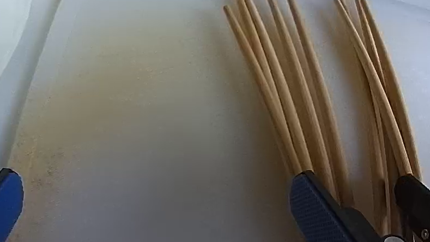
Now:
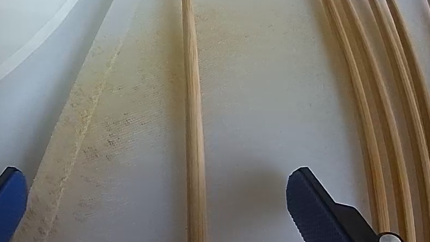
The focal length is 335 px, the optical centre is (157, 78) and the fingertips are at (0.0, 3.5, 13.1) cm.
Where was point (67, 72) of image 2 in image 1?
[12, 116]
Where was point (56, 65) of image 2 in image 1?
[4, 109]
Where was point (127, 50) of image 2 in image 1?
[57, 94]
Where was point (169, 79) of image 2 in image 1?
[94, 115]
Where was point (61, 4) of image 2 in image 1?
[0, 59]
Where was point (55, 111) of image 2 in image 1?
[6, 150]
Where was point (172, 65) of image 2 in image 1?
[97, 103]
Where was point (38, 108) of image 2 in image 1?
out of view
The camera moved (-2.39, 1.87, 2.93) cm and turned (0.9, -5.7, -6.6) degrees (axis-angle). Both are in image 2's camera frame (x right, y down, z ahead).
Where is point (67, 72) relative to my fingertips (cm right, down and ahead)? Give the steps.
Same point in image 1: (12, 116)
Lens distortion: noticeable, but triangulation still works here
Without the rotation = (12, 116) rotated by (-0.9, 5.7, 6.6) degrees = (46, 105)
Disparity in y = 105 - 72 = 33 px
Pixels from centre = 105 - 78 = 27 px
Depth = (focal length * move down - pixels from centre * move ahead) / disparity = (335 * 1.87 - 27 * 2.93) / 33 = (626.45 - 79.11) / 33 = 547.34 / 33 = 16.6 cm
Right of the camera = (x - centre x) * depth / focal length = (67 - 157) * 16.6 / 335 = -4.5 cm
Down from the camera = (y - centre y) * depth / focal length = (72 - 78) * 16.6 / 335 = -0.3 cm
From the fingertips = (right, down, depth) - fingertips = (-4.5, -0.3, 16.6) - (0.0, 3.5, 13.1) = (-4.5, -3.8, 3.5) cm
Between the fingers? no
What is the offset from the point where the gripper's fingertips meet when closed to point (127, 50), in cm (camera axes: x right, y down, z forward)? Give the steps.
Same point in image 1: (57, 94)
Lens distortion: small
Without the rotation = (57, 94) rotated by (-0.9, 5.7, 6.6) degrees = (91, 89)
Disparity in y = 89 - 50 = 39 px
Pixels from centre = 89 - 78 = 11 px
Depth = (focal length * move down - pixels from centre * move ahead) / disparity = (335 * 1.87 - 11 * 2.93) / 39 = (626.45 - 32.23) / 39 = 594.22 / 39 = 15.2 cm
Right of the camera = (x - centre x) * depth / focal length = (127 - 157) * 15.2 / 335 = -1.4 cm
Down from the camera = (y - centre y) * depth / focal length = (50 - 78) * 15.2 / 335 = -1.3 cm
From the fingertips = (right, down, depth) - fingertips = (-1.4, -1.3, 15.2) - (0.0, 3.5, 13.1) = (-1.4, -4.8, 2.1) cm
Between the fingers? no
